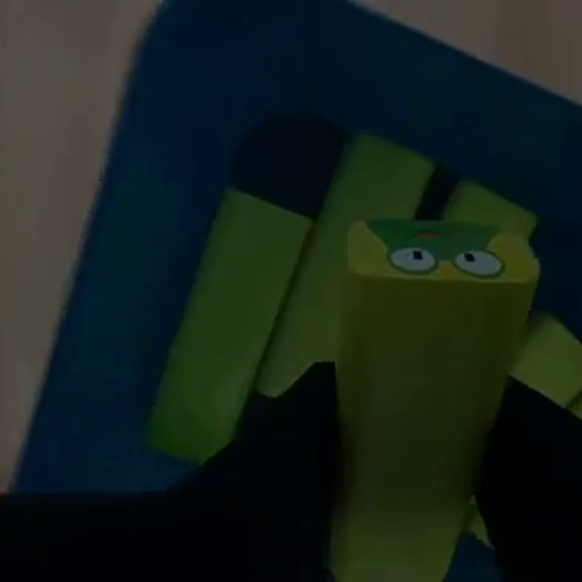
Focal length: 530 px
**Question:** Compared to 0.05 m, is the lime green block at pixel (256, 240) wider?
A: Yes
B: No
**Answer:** B

